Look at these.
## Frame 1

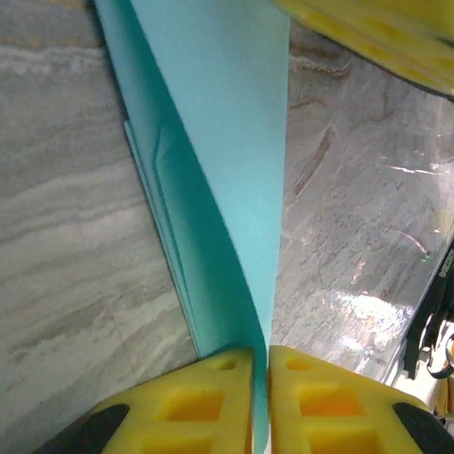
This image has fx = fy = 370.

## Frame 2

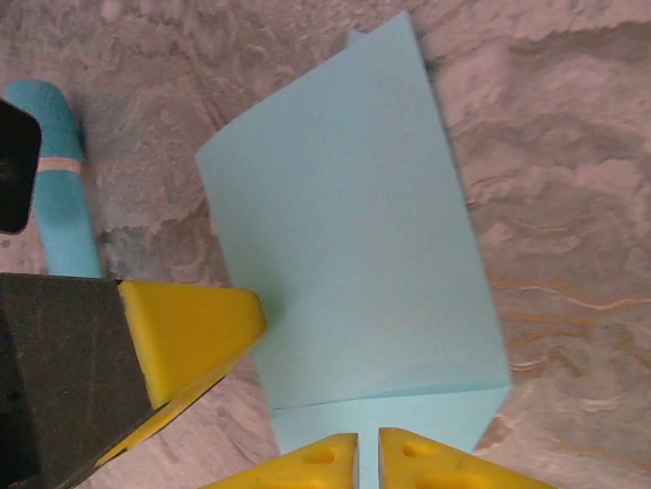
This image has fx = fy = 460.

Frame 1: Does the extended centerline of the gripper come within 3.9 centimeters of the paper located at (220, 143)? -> No.
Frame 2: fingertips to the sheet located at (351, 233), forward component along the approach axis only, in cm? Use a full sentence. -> Along the tool axis, the sheet located at (351, 233) sits beyond the tool tip by 7.1 centimeters.
